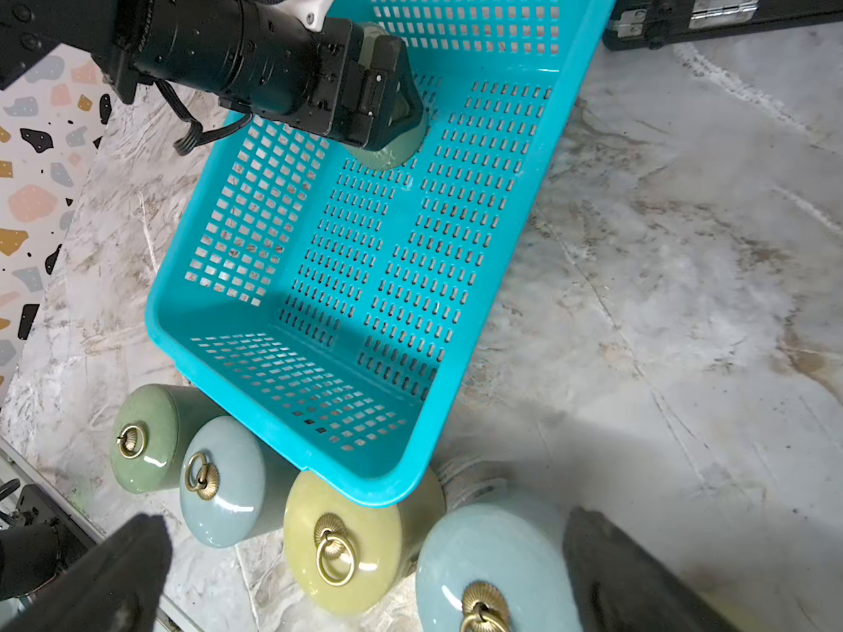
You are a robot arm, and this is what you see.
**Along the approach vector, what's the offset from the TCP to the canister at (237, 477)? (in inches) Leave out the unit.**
5.4

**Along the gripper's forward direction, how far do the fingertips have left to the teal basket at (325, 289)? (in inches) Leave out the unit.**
11.4

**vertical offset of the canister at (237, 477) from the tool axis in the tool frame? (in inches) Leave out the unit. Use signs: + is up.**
-5.6

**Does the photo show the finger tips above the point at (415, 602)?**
yes

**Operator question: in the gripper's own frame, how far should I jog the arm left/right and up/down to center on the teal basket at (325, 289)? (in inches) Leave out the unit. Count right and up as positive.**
[-1.7, -3.3]

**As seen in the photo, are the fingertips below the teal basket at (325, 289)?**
yes

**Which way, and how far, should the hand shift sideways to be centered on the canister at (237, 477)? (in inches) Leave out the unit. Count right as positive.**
-3.5

